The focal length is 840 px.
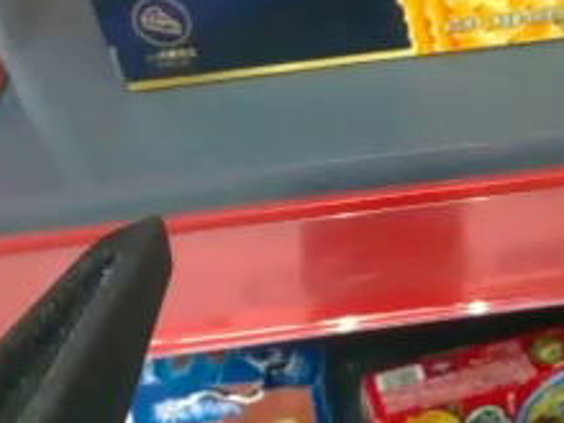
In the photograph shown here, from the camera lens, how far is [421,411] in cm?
50.4

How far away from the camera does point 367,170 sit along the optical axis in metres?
0.223

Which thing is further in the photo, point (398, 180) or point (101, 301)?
point (398, 180)

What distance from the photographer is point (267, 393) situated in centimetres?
51.9

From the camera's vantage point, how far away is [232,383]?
51.8cm

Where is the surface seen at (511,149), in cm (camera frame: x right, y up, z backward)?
(6.1, 1.7, -21.9)

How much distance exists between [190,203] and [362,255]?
4.7 cm

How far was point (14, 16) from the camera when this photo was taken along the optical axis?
0.301 metres

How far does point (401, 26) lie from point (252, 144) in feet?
0.184

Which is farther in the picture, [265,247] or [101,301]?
[265,247]

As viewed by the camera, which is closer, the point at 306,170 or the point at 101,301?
the point at 101,301

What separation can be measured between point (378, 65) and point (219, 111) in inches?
1.91

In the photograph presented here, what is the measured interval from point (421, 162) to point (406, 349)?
35.3 cm

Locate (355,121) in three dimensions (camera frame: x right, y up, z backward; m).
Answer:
(0.021, 0.025, -0.235)

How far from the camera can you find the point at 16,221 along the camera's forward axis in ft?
0.767

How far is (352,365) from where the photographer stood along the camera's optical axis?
1.883ft

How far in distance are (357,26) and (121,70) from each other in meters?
0.069

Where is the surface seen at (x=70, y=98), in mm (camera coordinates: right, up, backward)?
(-60, 32, -264)

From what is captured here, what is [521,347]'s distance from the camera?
0.513m

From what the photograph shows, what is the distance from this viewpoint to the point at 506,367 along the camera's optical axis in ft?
1.658

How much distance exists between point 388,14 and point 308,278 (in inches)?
3.13
